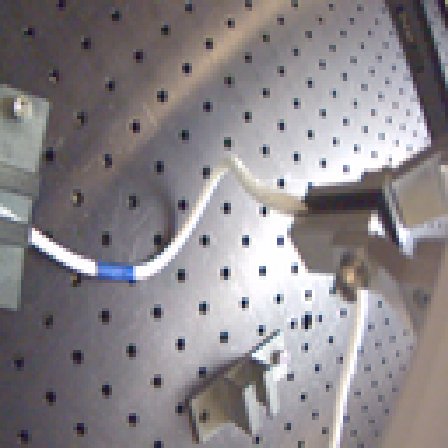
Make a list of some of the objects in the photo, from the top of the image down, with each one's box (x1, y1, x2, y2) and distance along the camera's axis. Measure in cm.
- gray metal plate: [0, 0, 427, 448]; 22.1 cm
- gray metal bracket: [0, 84, 49, 312]; 16.7 cm
- gray metal bracket: [189, 332, 287, 444]; 24.9 cm

